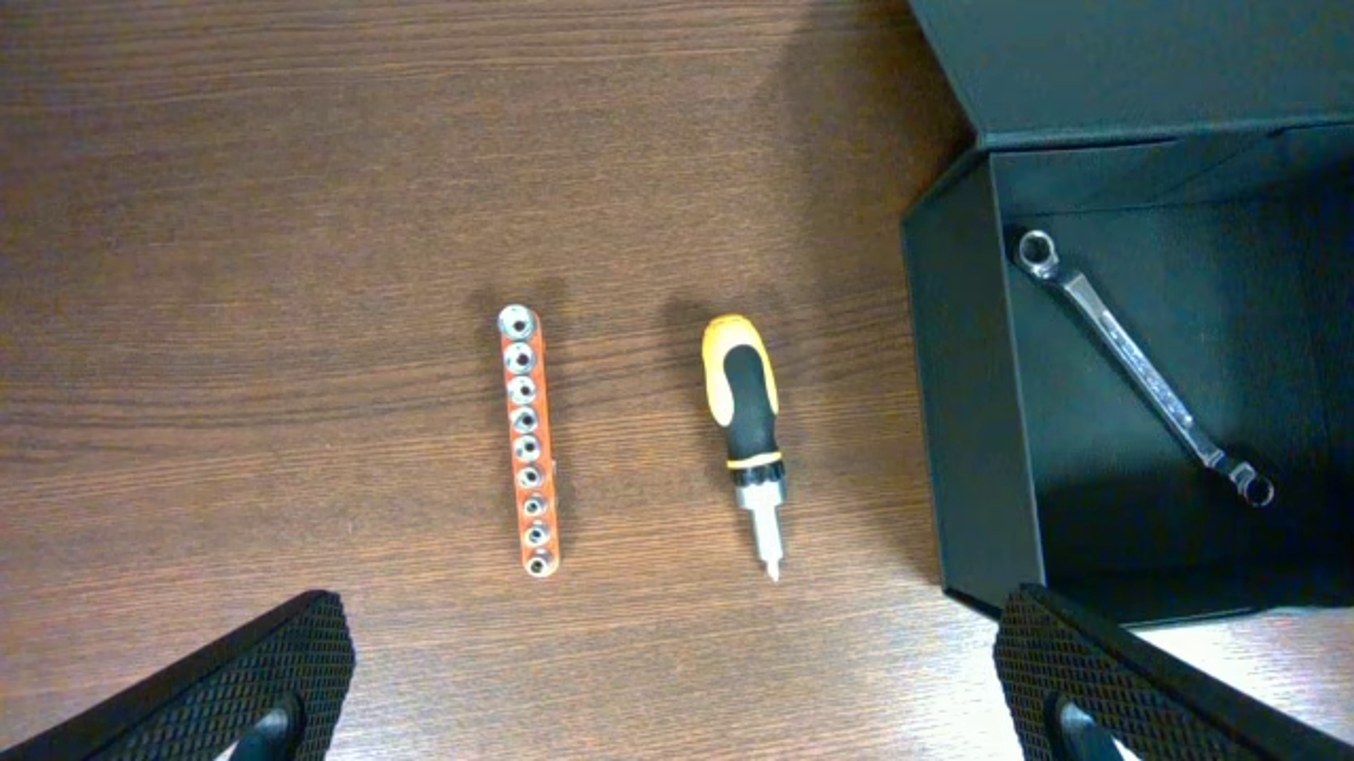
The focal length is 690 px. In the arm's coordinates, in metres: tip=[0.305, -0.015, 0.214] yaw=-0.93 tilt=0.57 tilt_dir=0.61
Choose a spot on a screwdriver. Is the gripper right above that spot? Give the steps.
Screwdriver: at (741, 381)
Going straight down, the gripper lands at: (665, 512)
Gap right in the picture ≈ 0.032 m
Gap up in the picture ≈ 0.057 m
Picture right, in the arm's axes = (cos(yaw), sin(yaw)) = (cos(-0.93), sin(-0.93)) = (0.598, -0.802)
Picture up, in the arm's axes = (-sin(yaw), cos(yaw)) = (0.802, 0.598)
Move = gap right × picture right + gap up × picture up = 0.032 × (0.598, -0.802) + 0.057 × (0.802, 0.598) = (0.065, 0.008) m
Target = tip + move = (0.305, -0.015) + (0.065, 0.008) = (0.370, -0.007) m
Length of the move = √(0.065² + 0.008²) = 0.065 m
Lined up (within 0.02 m)? 0.065 ≥ 0.02, so no
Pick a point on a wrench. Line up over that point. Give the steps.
Wrench: at (1037, 252)
Going straight down, the gripper lands at: (665, 512)
Gap right in the picture ≈ 0.180 m
Gap up in the picture ≈ 0.125 m
Picture right, in the arm's axes = (cos(yaw), sin(yaw)) = (cos(-0.93), sin(-0.93)) = (0.598, -0.802)
Picture up, in the arm's axes = (-sin(yaw), cos(yaw)) = (0.802, 0.598)
Move = gap right × picture right + gap up × picture up = 0.180 × (0.598, -0.802) + 0.125 × (0.802, 0.598) = (0.208, -0.070) m
Target = tip + move = (0.305, -0.015) + (0.208, -0.070) = (0.513, -0.085) m
Length of the move = √(0.208² + (-0.070)²) = 0.219 m
Lined up already (within 0.02 m)? 0.219 ≥ 0.02, so no
